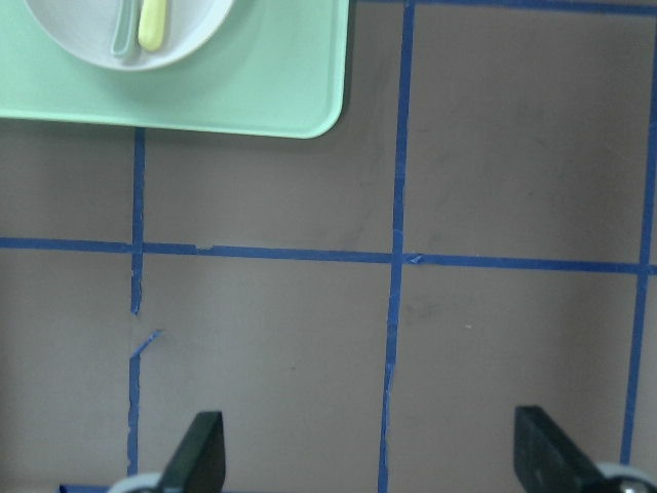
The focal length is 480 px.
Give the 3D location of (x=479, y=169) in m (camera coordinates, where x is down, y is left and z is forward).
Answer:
(-0.073, -0.139, 0.442)

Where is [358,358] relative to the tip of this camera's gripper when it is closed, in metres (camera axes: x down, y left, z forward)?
(0.048, -0.015, 0.294)

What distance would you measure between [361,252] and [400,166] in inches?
3.42

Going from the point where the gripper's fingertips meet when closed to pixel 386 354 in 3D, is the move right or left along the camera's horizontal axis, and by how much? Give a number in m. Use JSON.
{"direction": "right", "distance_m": 0.042}

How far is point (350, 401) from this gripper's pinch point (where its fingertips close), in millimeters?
310

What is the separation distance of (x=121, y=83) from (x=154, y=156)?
71 mm

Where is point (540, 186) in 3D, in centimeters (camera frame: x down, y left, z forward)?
(-5.8, -19.6, 44.4)

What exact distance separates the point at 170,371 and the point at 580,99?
460mm

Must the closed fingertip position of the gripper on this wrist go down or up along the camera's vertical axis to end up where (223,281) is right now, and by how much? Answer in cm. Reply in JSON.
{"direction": "up", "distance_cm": 2.6}

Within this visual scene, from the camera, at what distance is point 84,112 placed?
0.433 metres

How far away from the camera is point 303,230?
44.5 centimetres

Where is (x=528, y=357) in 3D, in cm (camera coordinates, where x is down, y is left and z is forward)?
(10.5, -19.0, 45.6)

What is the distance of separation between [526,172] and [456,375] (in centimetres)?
20.3

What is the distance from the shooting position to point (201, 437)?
12.8 centimetres

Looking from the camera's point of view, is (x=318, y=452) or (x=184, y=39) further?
(x=318, y=452)

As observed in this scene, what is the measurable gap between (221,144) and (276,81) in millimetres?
76

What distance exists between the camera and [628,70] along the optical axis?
43.6 centimetres

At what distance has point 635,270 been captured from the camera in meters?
0.451

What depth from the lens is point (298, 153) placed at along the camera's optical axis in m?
0.439

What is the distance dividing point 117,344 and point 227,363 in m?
0.105

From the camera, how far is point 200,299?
1.472 ft

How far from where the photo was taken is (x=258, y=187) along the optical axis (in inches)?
17.36

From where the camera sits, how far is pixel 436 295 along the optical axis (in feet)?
1.479
